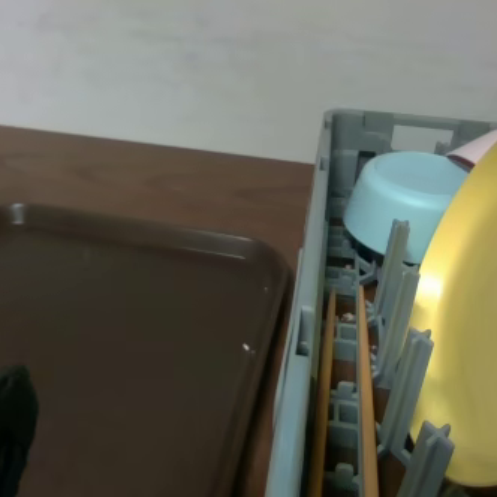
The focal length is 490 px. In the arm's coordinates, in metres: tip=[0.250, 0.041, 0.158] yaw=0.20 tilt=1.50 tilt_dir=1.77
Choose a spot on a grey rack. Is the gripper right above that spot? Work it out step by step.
Grey rack: at (357, 130)
Going straight down, the gripper lands: below the image
Offset right in the image ≈ 0.087 m
Offset up in the image ≈ 0.395 m
Image right, in the arm's axes = (cos(yaw), sin(yaw)) = (cos(0.20), sin(0.20)) = (0.980, 0.199)
Image up, in the arm's axes = (-sin(yaw), cos(yaw)) = (-0.199, 0.980)
Move = offset right * image right + offset up * image up = 0.087 * (0.980, 0.199) + 0.395 * (-0.199, 0.980) = (0.007, 0.404) m
New position = tip + move = (0.250, 0.041) + (0.007, 0.404) = (0.257, 0.445) m
Length of the move = sqrt(0.007^2 + 0.404^2) = 0.404 m
Lined up (within 0.02 m)? 0.404 >= 0.02, so no
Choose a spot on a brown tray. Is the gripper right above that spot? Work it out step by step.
Brown tray: at (130, 304)
Going straight down, the gripper lands: below the image
Offset right in the image ≈ -0.099 m
Offset up in the image ≈ 0.224 m
Image right, in the arm's axes = (cos(yaw), sin(yaw)) = (cos(0.20), sin(0.20)) = (0.980, 0.199)
Image up, in the arm's axes = (-sin(yaw), cos(yaw)) = (-0.199, 0.980)
Move = offset right * image right + offset up * image up = -0.099 * (0.980, 0.199) + 0.224 * (-0.199, 0.980) = (-0.142, 0.200) m
New position = tip + move = (0.250, 0.041) + (-0.142, 0.200) = (0.108, 0.241) m
Length of the move = sqrt((-0.142)^2 + 0.200^2) = 0.245 m
Lined up (within 0.02 m)? 0.245 >= 0.02, so no
